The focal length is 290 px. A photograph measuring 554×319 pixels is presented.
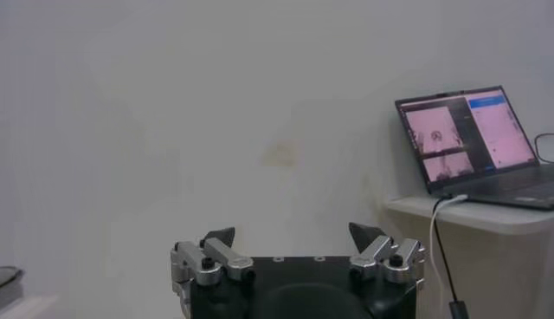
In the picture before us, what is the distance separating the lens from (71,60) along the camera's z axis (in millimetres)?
585

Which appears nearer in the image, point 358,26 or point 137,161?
point 137,161

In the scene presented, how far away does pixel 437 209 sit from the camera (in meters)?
0.535

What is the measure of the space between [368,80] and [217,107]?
395 millimetres

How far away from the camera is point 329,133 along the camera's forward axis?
715mm

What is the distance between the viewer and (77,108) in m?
0.589

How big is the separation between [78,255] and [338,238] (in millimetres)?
583

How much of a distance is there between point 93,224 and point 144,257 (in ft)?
0.420

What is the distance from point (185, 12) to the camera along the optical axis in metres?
0.636

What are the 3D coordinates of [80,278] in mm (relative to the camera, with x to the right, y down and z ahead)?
(-417, 239, 592)

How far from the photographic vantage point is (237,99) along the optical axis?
2.173 feet

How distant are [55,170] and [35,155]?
0.048 metres

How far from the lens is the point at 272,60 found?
0.683 metres

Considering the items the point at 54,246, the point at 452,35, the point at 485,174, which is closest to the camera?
the point at 54,246

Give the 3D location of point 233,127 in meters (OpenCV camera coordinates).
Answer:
(-0.106, -0.085, 0.660)

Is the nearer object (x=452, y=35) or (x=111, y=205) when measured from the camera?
(x=111, y=205)

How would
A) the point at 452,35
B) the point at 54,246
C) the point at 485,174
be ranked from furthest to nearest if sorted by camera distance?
the point at 452,35, the point at 485,174, the point at 54,246

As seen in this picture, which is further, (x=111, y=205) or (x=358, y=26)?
(x=358, y=26)

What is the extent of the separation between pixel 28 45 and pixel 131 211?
1.278ft

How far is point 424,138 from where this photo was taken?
70.7 cm

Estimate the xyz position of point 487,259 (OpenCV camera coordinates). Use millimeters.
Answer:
(503, 228, 680)

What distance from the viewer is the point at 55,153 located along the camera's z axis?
582mm

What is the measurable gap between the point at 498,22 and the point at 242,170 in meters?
0.885
